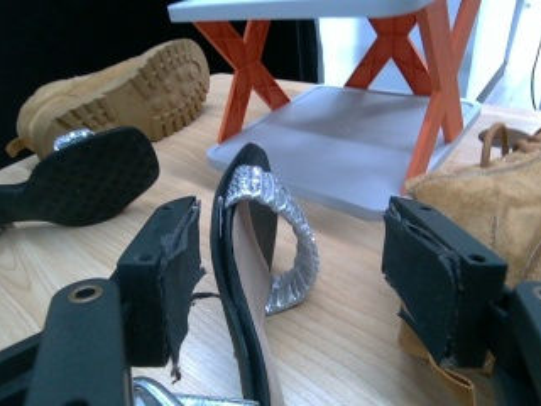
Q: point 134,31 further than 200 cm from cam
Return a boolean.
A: false
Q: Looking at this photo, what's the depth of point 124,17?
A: Around 121.8 cm.
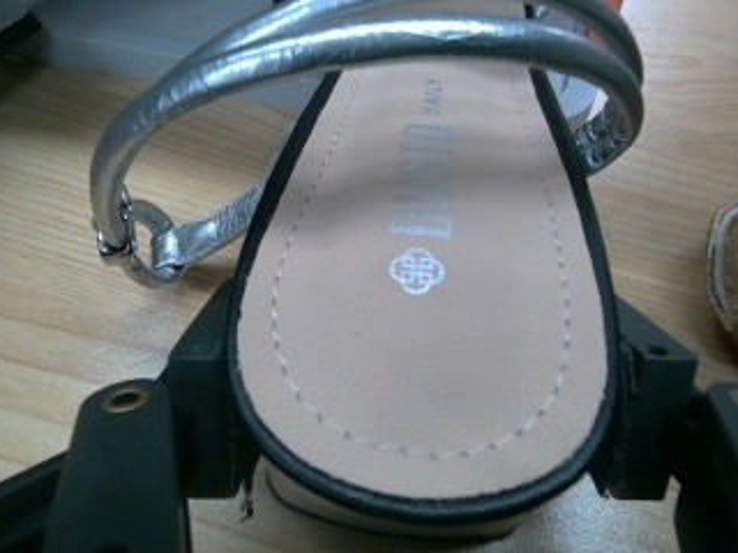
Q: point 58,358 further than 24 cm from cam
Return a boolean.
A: false
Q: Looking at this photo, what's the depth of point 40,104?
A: Around 17.3 cm.
